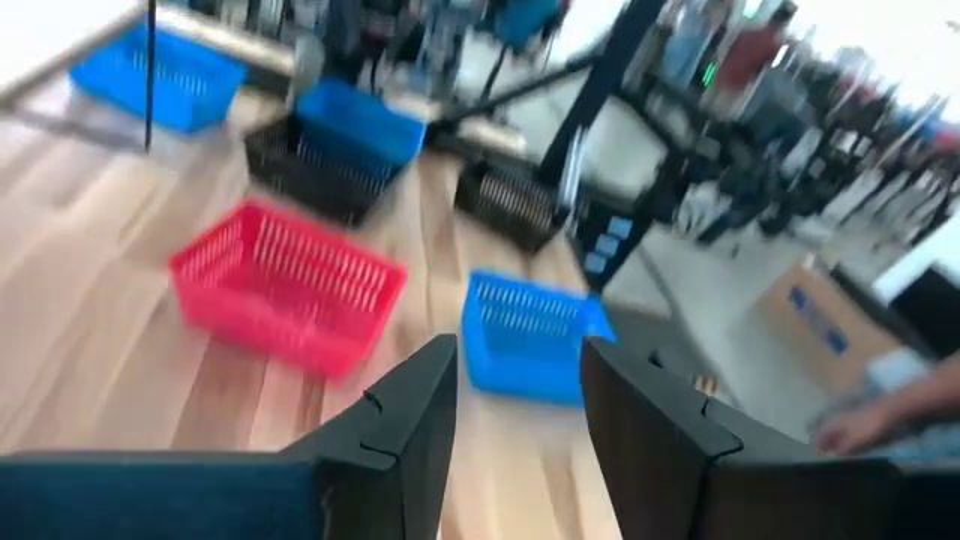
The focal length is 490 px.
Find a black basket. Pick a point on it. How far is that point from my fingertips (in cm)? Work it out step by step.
Where the fingertips would meet: pixel (528, 359), depth ~ 11.0 cm
Black basket: pixel (338, 186), depth ~ 51.7 cm
Ahead = object depth - fingertip depth = 51.7 - 11.0 = 40.7 cm
Right of the fingertips ~ -16.5 cm
Down from the fingertips ~ -11.3 cm
Distance = sqrt(ahead**2 + right**2 + down**2) = sqrt(40.7**2 + (-16.5)**2 + (-11.3)**2) = 45.3 cm
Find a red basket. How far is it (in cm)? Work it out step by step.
Position in the image: (288, 293)
Opposite edges: (253, 347), (309, 223)
Size in pixels = sqrt((309 - 253)**2 + (347 - 223)**2) = 136 px
Real size ~ 11.7 cm
Distance = focal length * real size / size in pixels = 490 * 11.7 / 136 = 42.2 cm
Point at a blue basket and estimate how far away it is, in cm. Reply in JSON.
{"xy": [528, 323], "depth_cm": 53.1}
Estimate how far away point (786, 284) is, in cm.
285.7
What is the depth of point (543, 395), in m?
0.457
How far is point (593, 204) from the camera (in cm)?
87.4
